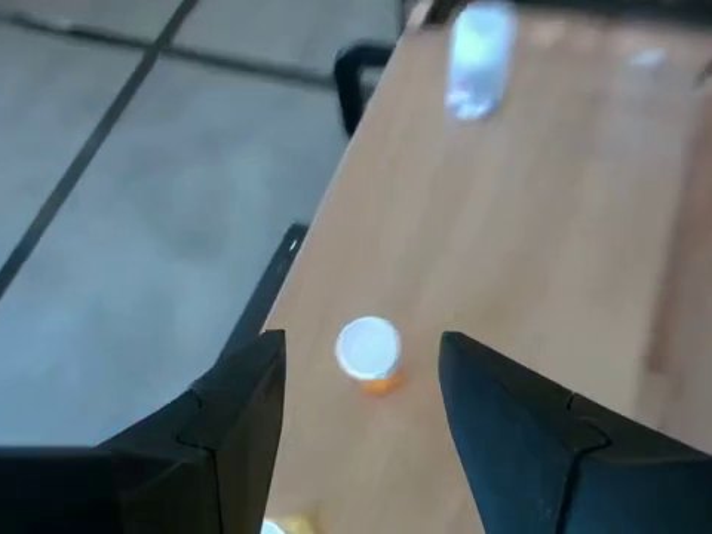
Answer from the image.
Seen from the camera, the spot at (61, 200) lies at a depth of 161 cm.
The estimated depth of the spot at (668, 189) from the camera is 28 cm.
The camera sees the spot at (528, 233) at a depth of 28 cm.
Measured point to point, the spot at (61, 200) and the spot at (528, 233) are 175 cm apart.
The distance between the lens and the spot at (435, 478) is 24 cm.
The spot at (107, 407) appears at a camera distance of 129 cm.
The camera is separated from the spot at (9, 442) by 129 cm.
